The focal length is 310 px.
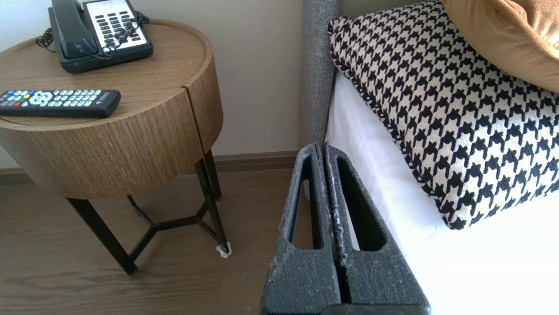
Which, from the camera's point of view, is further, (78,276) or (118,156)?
(78,276)

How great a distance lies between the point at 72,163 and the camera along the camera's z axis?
1.412 feet

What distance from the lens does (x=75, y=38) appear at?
490mm

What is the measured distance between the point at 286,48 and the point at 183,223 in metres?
0.643

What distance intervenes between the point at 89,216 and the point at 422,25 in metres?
0.773

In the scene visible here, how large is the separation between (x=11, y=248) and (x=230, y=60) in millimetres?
1006

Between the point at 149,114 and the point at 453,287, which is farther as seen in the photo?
the point at 149,114

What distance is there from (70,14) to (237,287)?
780 mm

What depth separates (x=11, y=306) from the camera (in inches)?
36.64

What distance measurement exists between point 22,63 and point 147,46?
0.221 m

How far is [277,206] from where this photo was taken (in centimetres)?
111.7

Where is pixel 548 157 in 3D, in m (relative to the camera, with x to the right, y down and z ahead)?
(0.267, 0.000, 0.293)

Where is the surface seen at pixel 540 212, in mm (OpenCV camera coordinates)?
(291, 62, 328)

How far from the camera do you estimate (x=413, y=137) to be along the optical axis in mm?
347

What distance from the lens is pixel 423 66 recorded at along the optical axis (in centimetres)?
37.3

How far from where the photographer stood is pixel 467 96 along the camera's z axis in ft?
1.093

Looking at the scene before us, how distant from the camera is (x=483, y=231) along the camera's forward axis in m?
0.316

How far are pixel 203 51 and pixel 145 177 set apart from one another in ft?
0.827

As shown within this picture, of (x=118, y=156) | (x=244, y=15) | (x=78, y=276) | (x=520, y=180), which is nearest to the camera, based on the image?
(x=520, y=180)

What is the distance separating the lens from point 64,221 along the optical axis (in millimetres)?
1117

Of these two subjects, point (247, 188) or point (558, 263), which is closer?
point (558, 263)

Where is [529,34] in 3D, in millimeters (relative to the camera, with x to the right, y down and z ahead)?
(188, -92, 224)

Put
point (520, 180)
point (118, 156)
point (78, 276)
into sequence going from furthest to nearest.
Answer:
1. point (78, 276)
2. point (118, 156)
3. point (520, 180)
